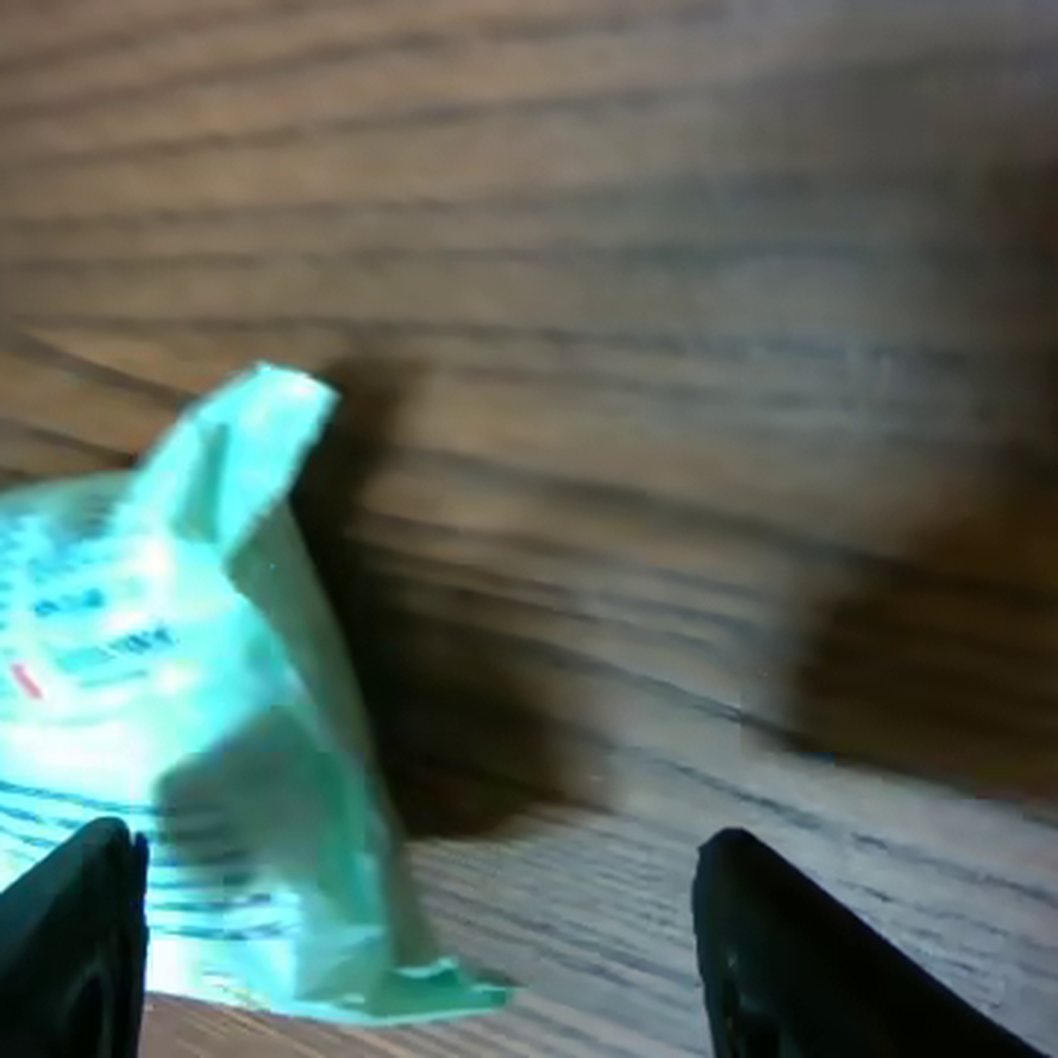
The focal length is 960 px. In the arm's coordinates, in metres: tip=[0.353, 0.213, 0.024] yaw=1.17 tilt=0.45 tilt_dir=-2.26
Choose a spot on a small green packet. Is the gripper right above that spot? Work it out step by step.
Small green packet: pixel (110, 592)
Where the gripper would land: (548, 736)
Error right in the picture ≈ -0.047 m
Error up in the picture ≈ 0.020 m
Picture right, in the arm's axes = (cos(yaw), sin(yaw)) = (cos(1.17), sin(1.17)) = (0.390, 0.921)
Picture up, in the arm's axes = (-sin(yaw), cos(yaw)) = (-0.921, 0.390)
Move = error right * picture right + error up * picture up = -0.047 * (0.390, 0.921) + 0.020 * (-0.921, 0.390) = (-0.037, -0.035) m
Goal = tip + move = (0.353, 0.213) + (-0.037, -0.035) = (0.316, 0.178) m
Length of the move = sqrt((-0.037)^2 + (-0.035)^2) = 0.051 m
Lined up (within 0.02 m)? 0.051 >= 0.02, so no
